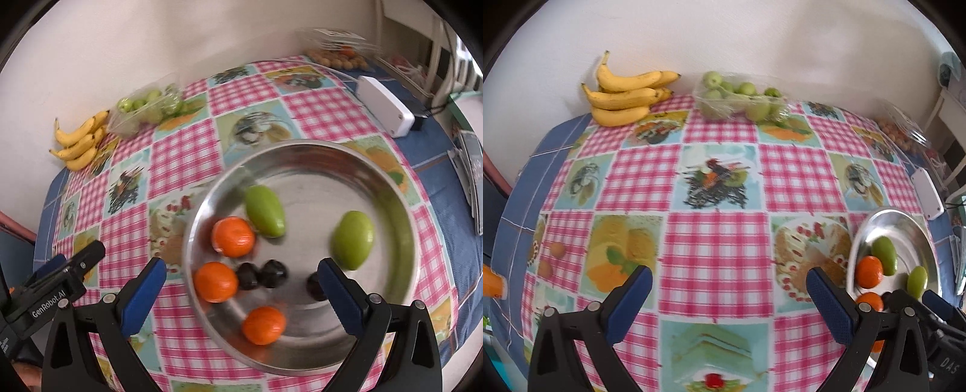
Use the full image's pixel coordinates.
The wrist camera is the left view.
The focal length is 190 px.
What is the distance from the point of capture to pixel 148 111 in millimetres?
299

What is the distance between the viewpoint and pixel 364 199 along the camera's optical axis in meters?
0.174

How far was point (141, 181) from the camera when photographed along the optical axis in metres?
0.280

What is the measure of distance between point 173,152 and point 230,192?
0.489 ft

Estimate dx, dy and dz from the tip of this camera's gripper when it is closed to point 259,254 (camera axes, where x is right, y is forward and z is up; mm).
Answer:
(18, 58, -13)

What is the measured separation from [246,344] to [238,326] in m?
0.021

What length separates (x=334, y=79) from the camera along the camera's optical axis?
10.53 inches

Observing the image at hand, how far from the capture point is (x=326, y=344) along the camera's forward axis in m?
0.126

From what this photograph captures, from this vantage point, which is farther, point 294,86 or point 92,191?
point 92,191

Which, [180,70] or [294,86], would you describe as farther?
[180,70]

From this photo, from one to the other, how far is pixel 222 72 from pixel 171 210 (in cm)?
36.5

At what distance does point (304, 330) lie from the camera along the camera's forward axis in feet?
0.473

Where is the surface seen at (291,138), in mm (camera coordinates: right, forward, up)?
(71, 237, 96)

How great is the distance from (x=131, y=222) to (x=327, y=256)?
270 mm

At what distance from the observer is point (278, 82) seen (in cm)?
29.6

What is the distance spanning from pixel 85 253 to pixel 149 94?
403 millimetres

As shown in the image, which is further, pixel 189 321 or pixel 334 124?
pixel 334 124

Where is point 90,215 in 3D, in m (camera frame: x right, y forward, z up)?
(-0.312, 0.292, -0.018)

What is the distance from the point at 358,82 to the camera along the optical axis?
230 millimetres

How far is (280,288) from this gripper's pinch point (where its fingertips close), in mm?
71

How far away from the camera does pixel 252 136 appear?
255 mm

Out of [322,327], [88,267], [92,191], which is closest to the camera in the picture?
[88,267]

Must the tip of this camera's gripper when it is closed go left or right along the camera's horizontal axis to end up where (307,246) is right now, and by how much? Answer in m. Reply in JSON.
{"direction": "right", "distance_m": 0.067}

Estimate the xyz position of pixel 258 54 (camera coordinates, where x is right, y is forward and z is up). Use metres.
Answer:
(0.044, 0.346, 0.383)

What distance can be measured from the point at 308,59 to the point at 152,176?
1.456 feet

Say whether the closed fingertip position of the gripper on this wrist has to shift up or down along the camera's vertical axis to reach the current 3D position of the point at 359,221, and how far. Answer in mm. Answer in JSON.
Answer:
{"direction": "up", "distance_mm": 23}

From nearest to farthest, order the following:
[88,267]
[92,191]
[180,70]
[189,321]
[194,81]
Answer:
[88,267], [189,321], [92,191], [180,70], [194,81]
